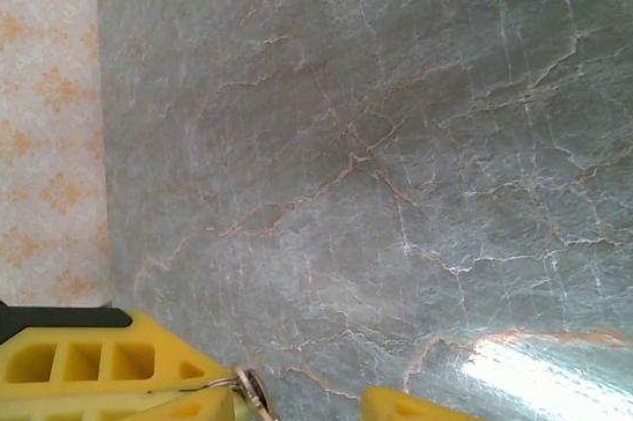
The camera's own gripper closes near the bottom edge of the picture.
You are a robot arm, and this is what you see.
[request] To get the tool pointing straight at the key near <269, 416>, which way do I go and by how much in mm? Format: JSON Use signs: + is right and down.
[reply] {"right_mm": -7, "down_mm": 14}
[request] In gripper-forward terms, how far away is the key near <269, 416> from the tips in mm? Format: JSON
[reply] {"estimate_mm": 10}
